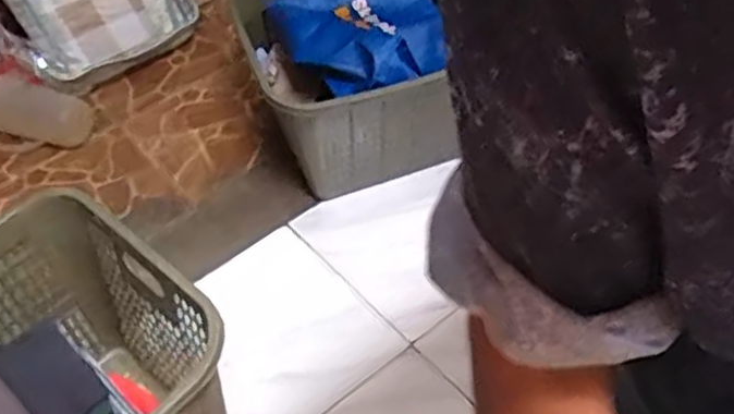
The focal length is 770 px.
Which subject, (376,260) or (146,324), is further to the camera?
(376,260)

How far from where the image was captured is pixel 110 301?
1239mm

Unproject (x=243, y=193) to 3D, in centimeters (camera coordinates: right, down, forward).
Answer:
(-25.9, -2.9, 161.7)

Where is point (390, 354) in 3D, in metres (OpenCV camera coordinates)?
(0.043, 0.266, 1.392)

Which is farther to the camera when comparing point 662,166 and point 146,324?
point 146,324

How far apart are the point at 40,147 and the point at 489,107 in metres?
1.684

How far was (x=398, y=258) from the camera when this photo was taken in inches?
59.37

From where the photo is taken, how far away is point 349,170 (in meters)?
1.559

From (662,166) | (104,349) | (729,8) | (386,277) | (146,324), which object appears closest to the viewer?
(729,8)

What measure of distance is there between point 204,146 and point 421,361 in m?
0.770

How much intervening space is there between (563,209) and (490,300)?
6.2 centimetres

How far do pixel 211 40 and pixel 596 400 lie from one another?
171.4 cm

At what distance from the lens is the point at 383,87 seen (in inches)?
54.52

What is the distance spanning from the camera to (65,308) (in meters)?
1.203

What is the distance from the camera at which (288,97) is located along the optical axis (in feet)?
5.204

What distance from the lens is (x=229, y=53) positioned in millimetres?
1936

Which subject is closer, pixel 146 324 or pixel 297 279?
pixel 146 324

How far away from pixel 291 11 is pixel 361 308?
1.987ft

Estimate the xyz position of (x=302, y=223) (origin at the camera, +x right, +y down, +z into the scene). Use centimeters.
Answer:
(-13.4, 3.5, 159.5)

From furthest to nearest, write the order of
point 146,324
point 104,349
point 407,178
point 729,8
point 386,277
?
point 407,178
point 386,277
point 104,349
point 146,324
point 729,8

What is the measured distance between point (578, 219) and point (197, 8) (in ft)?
6.003

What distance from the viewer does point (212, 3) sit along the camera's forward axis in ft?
6.621

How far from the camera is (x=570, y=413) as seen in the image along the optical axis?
0.399m
